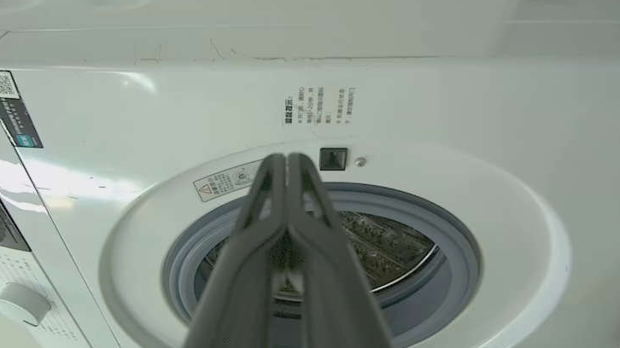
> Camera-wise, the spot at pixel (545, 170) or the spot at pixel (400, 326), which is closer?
spot at pixel (545, 170)
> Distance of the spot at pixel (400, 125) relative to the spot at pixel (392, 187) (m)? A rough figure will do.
0.09
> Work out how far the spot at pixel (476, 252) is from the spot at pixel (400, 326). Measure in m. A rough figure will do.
0.18
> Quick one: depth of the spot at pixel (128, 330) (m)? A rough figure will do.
0.50
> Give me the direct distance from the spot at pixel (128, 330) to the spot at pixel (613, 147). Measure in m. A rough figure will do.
0.52
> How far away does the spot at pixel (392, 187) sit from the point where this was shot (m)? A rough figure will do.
0.37
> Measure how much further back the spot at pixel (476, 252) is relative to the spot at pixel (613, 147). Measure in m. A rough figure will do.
0.12
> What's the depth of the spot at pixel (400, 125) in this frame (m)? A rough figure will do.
0.30
